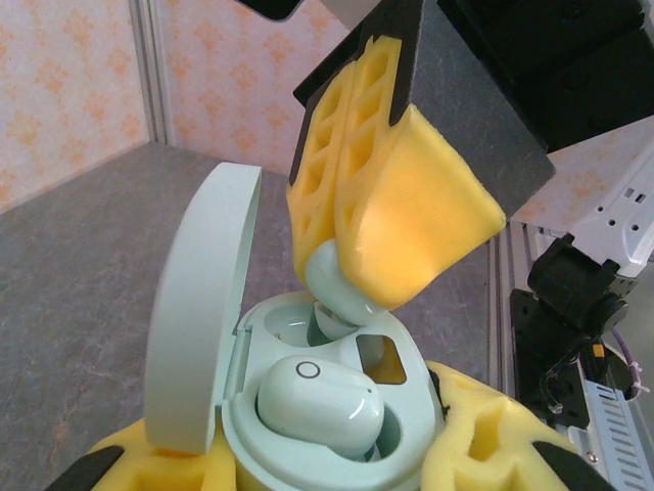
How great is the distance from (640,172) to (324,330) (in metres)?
0.407

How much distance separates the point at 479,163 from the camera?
0.280ft

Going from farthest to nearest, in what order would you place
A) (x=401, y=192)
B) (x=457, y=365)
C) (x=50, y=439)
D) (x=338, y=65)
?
(x=457, y=365)
(x=50, y=439)
(x=338, y=65)
(x=401, y=192)

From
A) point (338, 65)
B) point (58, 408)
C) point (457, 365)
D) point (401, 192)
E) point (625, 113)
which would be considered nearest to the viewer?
point (401, 192)

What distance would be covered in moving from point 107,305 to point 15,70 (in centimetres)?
39.1

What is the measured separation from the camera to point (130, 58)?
2.512 ft

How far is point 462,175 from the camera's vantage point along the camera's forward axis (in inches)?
3.18

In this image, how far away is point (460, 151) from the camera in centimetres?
8.2

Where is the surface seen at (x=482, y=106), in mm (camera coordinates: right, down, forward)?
(36, -31, 89)

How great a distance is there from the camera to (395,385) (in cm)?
7.2

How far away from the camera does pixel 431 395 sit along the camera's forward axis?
73 millimetres

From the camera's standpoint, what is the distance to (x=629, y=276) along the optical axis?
0.373 meters

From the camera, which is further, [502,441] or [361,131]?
[361,131]

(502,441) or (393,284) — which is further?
(393,284)

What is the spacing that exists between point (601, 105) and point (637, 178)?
0.332 metres

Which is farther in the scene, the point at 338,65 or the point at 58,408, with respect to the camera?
the point at 58,408

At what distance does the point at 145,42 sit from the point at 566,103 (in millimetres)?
841

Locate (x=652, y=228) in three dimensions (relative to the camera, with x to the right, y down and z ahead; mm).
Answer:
(292, -16, 352)

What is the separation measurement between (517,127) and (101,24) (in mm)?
812

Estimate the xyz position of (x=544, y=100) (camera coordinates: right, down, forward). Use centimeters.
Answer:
(6.3, -4.1, 11.3)

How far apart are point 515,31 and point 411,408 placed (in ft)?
0.321

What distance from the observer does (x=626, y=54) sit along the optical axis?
3.84 inches

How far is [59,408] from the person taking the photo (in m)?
0.366
